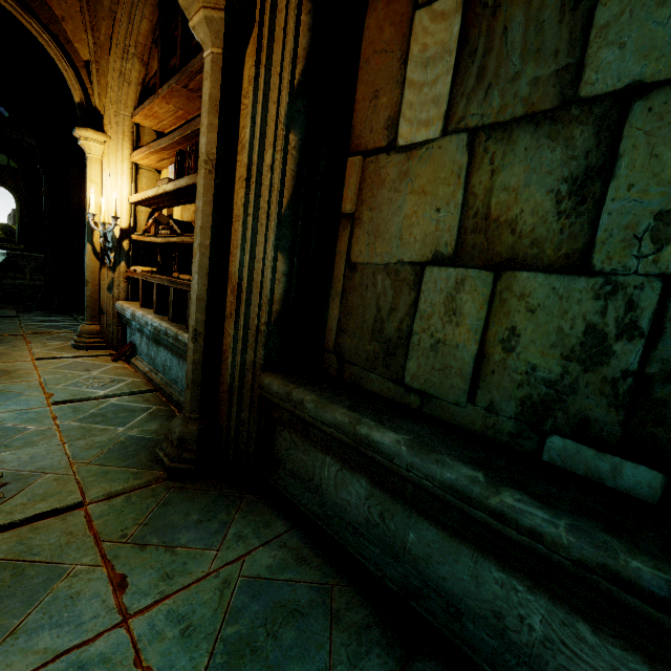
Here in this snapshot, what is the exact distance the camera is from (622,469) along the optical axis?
4.63 feet

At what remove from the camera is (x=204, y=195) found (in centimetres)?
230

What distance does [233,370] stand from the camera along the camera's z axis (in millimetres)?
2455

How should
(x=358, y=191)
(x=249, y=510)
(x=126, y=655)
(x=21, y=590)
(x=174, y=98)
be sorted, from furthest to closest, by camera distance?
(x=174, y=98) → (x=358, y=191) → (x=249, y=510) → (x=21, y=590) → (x=126, y=655)

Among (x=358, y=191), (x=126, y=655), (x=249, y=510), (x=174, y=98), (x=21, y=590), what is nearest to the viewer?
(x=126, y=655)

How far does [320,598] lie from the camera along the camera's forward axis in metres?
1.68

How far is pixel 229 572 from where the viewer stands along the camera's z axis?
1.76 metres

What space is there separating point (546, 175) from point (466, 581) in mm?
1933

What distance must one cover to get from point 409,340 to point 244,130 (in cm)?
179

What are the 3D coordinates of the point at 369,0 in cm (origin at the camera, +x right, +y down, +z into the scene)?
(23, -228, 228)

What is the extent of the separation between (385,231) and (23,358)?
17.4 ft

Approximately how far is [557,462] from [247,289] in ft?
6.77

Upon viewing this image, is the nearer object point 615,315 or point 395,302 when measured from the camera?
point 615,315

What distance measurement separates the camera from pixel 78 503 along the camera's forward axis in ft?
6.77

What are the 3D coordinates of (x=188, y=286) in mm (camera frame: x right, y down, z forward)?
(-1579, -523, 3596)

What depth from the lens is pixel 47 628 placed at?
1395 mm

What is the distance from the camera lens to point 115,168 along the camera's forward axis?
4977 millimetres

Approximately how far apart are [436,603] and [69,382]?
4.29m

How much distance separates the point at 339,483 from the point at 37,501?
5.99ft

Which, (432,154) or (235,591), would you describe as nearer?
(235,591)

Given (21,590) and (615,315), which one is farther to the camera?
(21,590)

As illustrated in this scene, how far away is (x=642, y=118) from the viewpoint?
1345 millimetres

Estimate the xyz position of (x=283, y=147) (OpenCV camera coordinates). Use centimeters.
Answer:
(-34, -125, 223)
